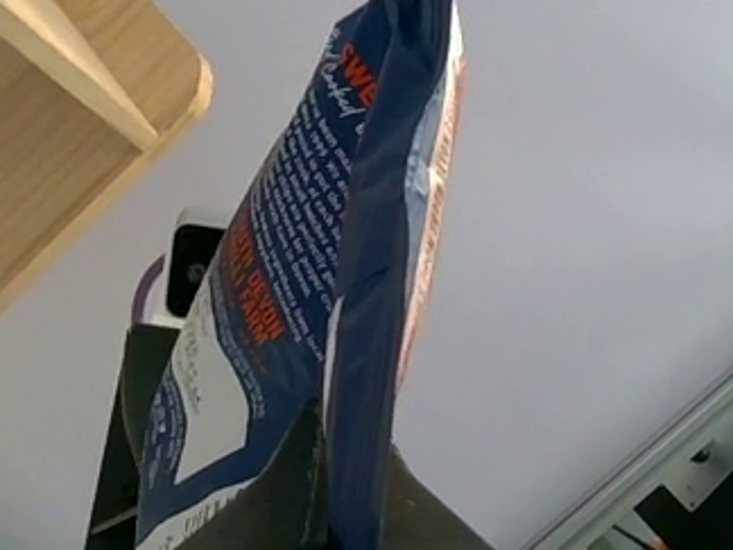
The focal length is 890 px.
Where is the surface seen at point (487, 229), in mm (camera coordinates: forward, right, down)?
(785, 107, -39)

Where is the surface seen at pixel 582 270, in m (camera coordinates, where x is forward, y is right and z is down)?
(0.801, 0.195, -0.004)

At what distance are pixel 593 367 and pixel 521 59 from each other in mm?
287

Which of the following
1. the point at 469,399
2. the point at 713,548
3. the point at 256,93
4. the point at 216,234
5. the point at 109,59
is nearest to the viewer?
the point at 216,234

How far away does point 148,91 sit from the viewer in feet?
1.85

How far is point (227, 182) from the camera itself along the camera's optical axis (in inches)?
29.93

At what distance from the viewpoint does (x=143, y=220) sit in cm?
76.1

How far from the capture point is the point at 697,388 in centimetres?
83.4

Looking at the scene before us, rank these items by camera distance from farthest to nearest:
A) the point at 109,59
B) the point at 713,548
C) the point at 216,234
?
the point at 713,548
the point at 109,59
the point at 216,234

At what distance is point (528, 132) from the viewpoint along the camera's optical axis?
2.533ft

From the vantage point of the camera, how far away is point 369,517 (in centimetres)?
9.2

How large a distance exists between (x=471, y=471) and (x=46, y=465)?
1.290 ft

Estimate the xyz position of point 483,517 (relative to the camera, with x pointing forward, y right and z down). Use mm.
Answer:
(835, 111, 232)

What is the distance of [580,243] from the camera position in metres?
0.80

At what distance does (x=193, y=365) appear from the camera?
0.594ft

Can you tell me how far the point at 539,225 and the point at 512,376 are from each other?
0.464 ft

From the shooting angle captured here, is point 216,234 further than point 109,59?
No

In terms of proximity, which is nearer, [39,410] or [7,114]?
[7,114]

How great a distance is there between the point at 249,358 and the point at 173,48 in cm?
45.4

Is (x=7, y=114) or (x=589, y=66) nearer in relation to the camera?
(x=7, y=114)

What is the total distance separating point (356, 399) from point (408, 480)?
0.040ft

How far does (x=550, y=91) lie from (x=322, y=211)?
2.145 feet

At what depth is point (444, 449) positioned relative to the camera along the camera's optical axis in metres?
0.82
